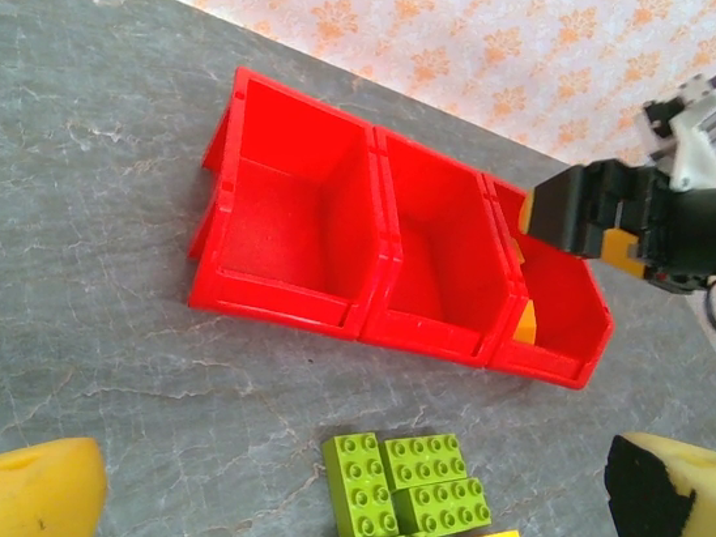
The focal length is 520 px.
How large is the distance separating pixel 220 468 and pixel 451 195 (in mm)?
320

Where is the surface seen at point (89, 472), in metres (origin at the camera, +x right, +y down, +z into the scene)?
(-0.048, 0.036, 0.089)

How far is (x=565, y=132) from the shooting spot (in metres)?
0.806

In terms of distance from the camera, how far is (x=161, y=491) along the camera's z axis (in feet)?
0.897

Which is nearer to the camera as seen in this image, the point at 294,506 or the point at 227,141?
the point at 294,506

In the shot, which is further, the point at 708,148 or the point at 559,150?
the point at 559,150

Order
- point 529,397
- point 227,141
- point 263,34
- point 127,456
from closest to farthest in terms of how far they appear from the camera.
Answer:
point 127,456 → point 227,141 → point 529,397 → point 263,34

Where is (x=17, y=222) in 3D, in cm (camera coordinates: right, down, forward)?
(-21.0, -2.8, 31.0)

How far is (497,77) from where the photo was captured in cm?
69.8

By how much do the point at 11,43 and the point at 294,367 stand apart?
1.064 ft

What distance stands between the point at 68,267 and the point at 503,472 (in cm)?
35.1

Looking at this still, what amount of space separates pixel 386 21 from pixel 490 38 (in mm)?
140

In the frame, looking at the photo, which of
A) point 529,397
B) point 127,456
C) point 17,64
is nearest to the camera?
point 127,456

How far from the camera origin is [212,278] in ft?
1.016

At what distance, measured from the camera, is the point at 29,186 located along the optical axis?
0.326m

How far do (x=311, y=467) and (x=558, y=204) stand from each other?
0.239m

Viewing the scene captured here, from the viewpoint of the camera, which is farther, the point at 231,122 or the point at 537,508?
the point at 537,508

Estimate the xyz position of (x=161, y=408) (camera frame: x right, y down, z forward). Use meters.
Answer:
(-0.115, 0.082, 0.297)

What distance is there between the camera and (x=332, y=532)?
31.1cm

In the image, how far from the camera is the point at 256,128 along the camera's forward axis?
414 mm

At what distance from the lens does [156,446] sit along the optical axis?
0.932ft

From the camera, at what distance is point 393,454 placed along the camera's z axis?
341 mm

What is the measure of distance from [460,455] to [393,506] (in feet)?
0.211
